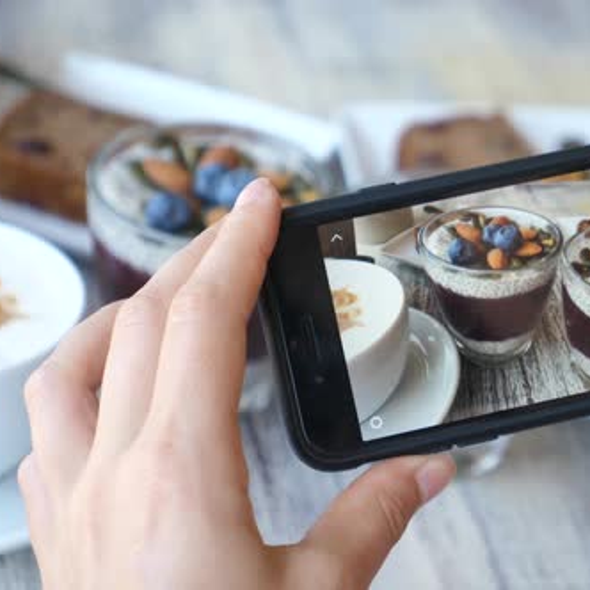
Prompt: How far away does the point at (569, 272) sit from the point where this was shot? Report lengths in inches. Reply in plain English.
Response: Measured from the camera, the point at (569, 272) is 18.8 inches away.

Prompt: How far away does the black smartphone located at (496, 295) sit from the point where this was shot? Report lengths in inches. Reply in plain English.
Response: Measured from the camera, the black smartphone located at (496, 295) is 18.7 inches away.

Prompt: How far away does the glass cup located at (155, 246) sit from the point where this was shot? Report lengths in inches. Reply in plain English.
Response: Measured from the camera, the glass cup located at (155, 246) is 21.4 inches away.

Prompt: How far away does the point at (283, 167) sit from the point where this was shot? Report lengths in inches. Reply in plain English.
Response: Measured from the camera, the point at (283, 167) is 23.4 inches away.

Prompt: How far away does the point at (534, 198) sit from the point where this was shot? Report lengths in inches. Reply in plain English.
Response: Measured from the camera, the point at (534, 198) is 18.6 inches away.

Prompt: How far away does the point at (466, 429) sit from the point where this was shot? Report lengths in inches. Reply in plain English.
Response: Measured from the camera, the point at (466, 429) is 18.4 inches away.

